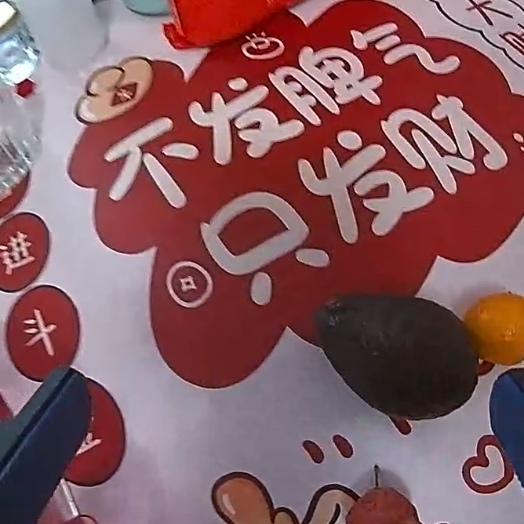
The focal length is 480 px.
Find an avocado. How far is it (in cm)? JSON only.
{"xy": [395, 357], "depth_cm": 20.0}
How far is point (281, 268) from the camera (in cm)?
27.7
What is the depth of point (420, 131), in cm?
32.1
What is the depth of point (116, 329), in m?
0.265
